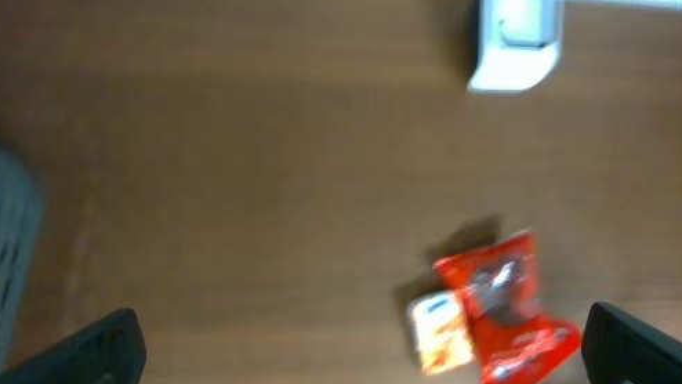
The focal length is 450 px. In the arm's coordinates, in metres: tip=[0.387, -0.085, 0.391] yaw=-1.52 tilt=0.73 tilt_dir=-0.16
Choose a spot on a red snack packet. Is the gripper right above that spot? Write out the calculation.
Red snack packet: pixel (523, 343)
Spot straight below the gripper: (297, 295)
Gap right in the image ~ 0.225 m
Gap up in the image ~ -0.044 m
Image right, in the arm's axes = (cos(yaw), sin(yaw)) = (cos(-1.52), sin(-1.52)) = (0.051, -0.999)
Image up, in the arm's axes = (-sin(yaw), cos(yaw)) = (0.999, 0.051)
Move = gap right * image right + gap up * image up = 0.225 * (0.051, -0.999) + (-0.044) * (0.999, 0.051) = (-0.032, -0.227) m
New position = tip + move = (0.387, -0.085) + (-0.032, -0.227) = (0.355, -0.312) m
Length of the move = sqrt((-0.032)**2 + (-0.227)**2) = 0.229 m
Lined up (within 0.02 m)? 0.229 >= 0.02, so no
